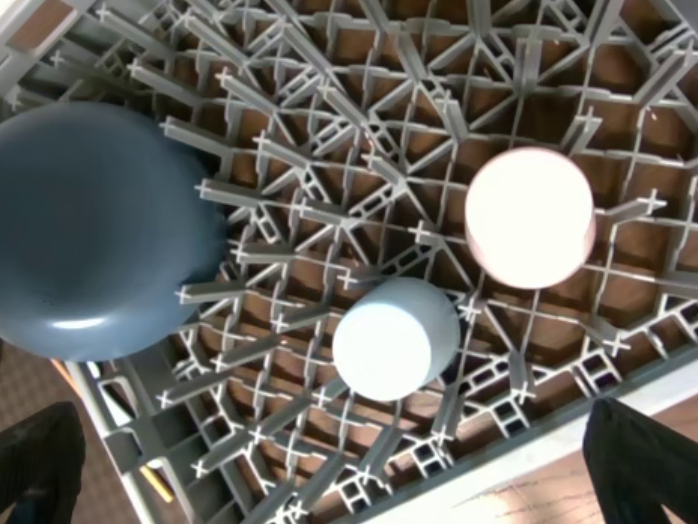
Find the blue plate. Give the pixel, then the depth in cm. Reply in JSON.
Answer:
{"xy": [72, 237], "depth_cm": 32.5}

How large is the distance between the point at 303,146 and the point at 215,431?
253 mm

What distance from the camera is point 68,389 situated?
1.560 ft

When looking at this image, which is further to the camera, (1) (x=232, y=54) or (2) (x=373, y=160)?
(1) (x=232, y=54)

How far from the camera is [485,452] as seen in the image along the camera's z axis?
0.35 m

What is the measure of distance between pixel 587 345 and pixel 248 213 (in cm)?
27.2

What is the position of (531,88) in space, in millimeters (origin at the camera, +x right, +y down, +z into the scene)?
(124, -118, 333)

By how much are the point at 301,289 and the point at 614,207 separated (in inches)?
9.08

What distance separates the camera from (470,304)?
12.06 inches

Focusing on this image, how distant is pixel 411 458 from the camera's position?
1.218ft

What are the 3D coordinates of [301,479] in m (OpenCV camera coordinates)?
(-0.039, 0.180, 0.402)

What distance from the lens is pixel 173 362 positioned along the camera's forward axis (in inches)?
16.92

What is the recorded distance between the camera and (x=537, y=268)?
24.1 centimetres

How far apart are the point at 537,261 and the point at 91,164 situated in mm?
295

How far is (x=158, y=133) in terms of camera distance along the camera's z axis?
14.08 inches

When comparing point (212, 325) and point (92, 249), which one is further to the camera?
point (212, 325)

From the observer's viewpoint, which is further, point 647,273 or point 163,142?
point 163,142

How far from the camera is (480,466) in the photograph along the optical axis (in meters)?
0.34
